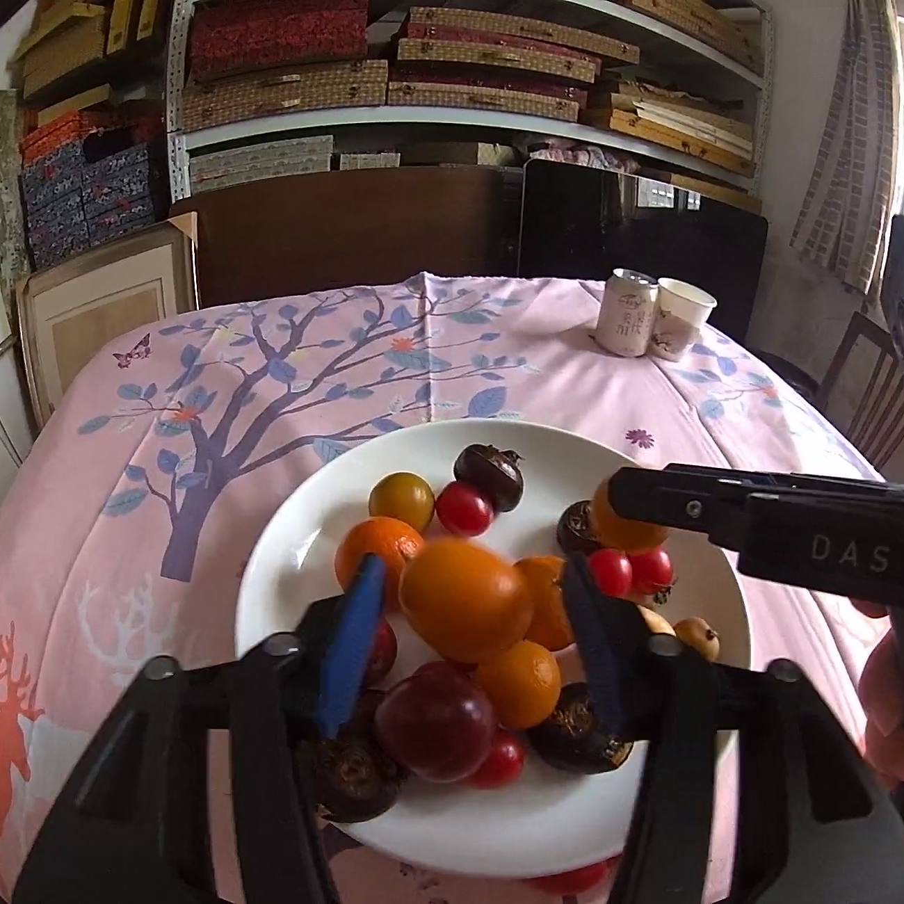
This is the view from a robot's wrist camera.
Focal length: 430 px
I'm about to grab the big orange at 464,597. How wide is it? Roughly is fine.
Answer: about 5 cm
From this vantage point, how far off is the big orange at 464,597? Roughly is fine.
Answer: about 14 cm
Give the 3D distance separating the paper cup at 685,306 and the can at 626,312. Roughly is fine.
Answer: about 7 cm
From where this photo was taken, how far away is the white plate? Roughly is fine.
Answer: about 13 cm
